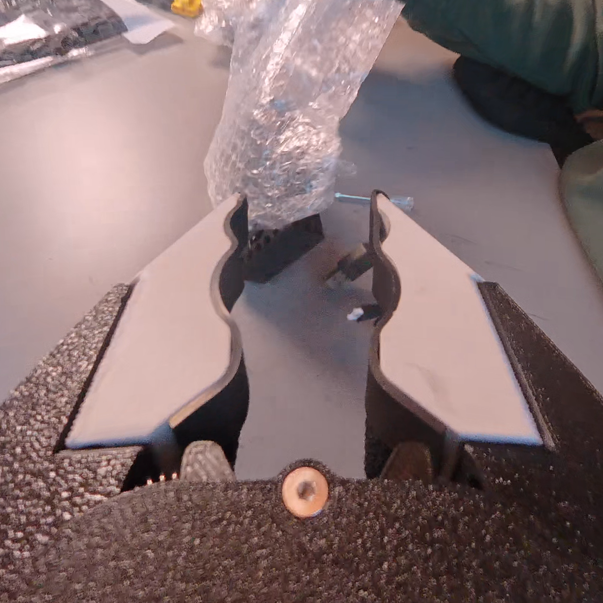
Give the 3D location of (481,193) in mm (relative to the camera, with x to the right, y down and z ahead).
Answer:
(154, -92, 322)

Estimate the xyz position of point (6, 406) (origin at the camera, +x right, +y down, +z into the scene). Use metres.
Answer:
(-0.050, 0.017, 0.073)

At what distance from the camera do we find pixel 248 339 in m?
0.228

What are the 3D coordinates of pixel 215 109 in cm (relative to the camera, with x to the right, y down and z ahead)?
(-7.2, -16.1, 31.4)

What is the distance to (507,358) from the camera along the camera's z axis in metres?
0.077

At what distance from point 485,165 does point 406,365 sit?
1.099 feet

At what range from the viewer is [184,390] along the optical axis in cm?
7.3

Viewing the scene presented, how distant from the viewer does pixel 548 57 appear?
0.354 m

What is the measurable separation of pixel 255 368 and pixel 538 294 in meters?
0.207

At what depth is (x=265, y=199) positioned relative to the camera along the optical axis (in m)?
0.178

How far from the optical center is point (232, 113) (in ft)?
0.572

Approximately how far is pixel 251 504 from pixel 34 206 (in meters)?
0.257

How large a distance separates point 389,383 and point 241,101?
16.2 cm

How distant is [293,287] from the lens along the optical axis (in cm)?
24.8

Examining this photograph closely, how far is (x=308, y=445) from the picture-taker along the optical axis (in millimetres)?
209

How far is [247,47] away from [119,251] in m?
0.138

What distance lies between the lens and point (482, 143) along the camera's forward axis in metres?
0.358
